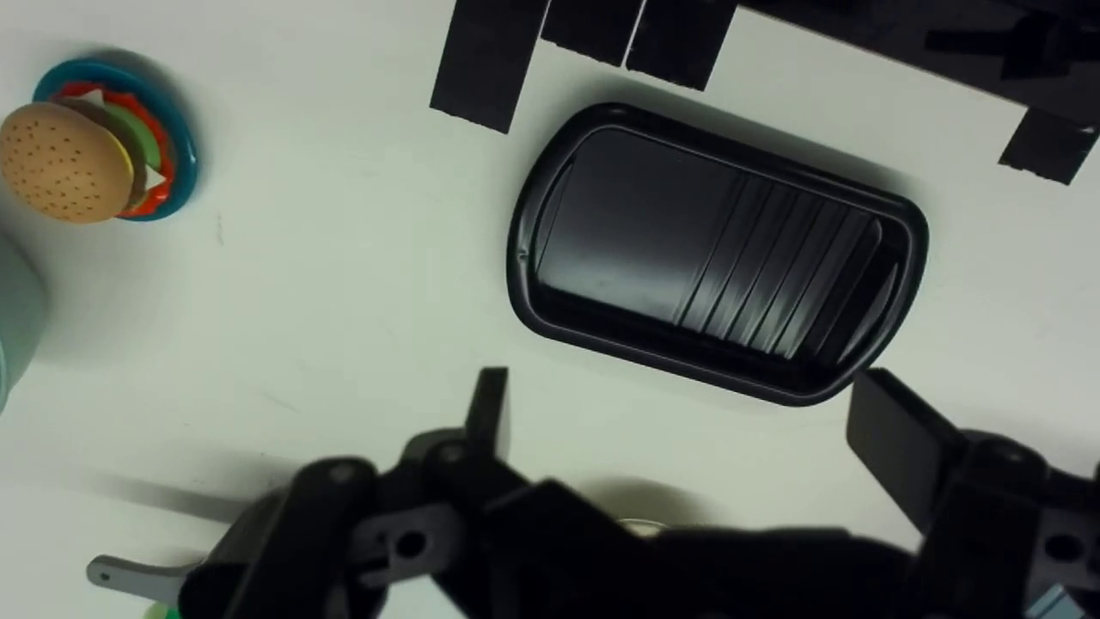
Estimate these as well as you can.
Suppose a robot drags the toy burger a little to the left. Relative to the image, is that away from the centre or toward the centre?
away from the centre
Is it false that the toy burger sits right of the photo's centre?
yes
